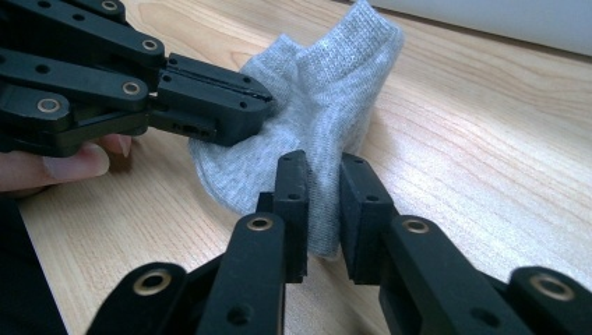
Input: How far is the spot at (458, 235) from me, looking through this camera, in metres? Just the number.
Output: 0.100
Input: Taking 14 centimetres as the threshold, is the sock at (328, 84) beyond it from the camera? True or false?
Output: false
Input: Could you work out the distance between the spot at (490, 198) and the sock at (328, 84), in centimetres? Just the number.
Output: 6.8
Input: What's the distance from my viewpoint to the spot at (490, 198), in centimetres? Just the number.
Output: 10.4
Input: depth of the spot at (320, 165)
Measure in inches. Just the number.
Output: 3.5
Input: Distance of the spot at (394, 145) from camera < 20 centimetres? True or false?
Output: true
